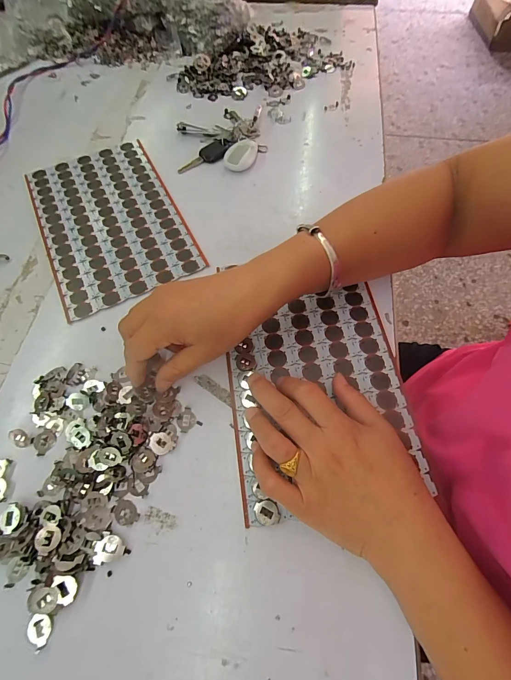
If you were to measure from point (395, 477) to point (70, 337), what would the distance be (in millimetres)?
316

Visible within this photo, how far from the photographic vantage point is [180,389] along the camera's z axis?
0.976ft

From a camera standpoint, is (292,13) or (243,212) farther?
(292,13)

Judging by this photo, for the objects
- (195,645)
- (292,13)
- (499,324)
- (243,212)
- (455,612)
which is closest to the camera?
(455,612)

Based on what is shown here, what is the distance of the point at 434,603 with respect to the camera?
19.4 centimetres

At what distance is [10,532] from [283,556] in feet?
0.680

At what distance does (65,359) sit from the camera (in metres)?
0.313

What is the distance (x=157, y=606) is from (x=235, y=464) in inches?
4.30

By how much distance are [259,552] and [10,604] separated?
18.1 centimetres

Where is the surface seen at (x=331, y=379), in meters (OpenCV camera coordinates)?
(0.070, 0.037, 0.299)

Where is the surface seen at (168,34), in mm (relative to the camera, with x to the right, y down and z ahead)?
(-152, -533, 560)

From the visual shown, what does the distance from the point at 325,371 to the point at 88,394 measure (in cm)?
22.1

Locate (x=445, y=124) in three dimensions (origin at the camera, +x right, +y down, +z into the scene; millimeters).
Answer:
(977, -1109, 1649)

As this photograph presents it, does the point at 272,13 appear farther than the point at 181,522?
Yes

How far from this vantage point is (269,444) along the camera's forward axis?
0.761 feet

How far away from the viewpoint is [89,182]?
419mm

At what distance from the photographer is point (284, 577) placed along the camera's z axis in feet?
0.772

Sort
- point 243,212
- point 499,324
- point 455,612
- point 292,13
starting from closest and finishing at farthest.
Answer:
point 455,612, point 243,212, point 292,13, point 499,324

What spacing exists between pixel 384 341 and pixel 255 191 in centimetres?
24.7

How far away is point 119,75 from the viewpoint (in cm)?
53.8

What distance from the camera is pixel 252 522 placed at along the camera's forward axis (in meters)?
0.248

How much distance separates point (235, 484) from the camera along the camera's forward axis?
0.264m

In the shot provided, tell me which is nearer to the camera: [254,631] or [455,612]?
[455,612]
